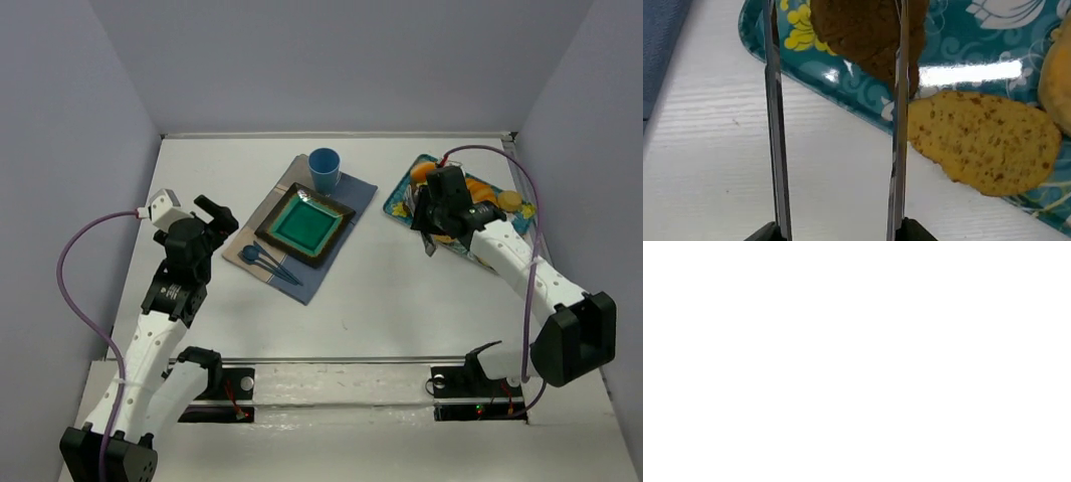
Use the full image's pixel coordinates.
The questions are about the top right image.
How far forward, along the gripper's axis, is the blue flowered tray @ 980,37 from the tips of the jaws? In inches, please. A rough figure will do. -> Approximately 6 in.
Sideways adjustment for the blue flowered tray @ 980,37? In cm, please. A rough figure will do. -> Best guess: 9 cm to the right.
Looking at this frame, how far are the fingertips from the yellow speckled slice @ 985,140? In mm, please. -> The gap is 148 mm.
